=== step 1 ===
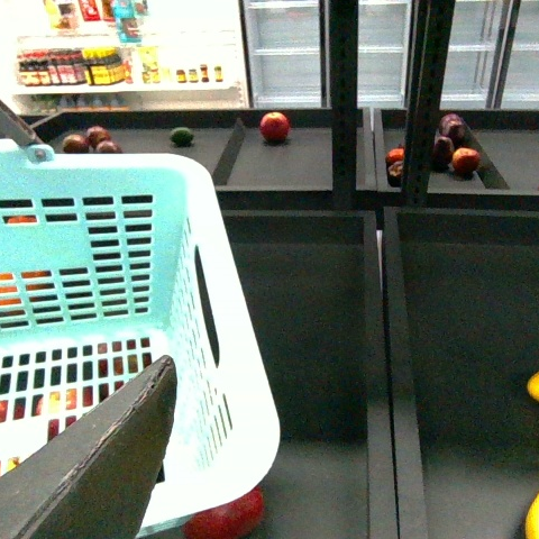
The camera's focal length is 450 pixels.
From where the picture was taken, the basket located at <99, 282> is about 40.5 cm away.
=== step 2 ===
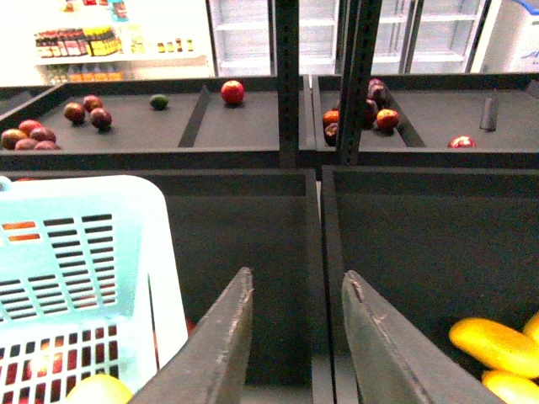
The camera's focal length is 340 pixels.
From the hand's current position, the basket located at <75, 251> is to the left.
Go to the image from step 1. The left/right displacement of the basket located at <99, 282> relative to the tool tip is 21.2 cm to the left.
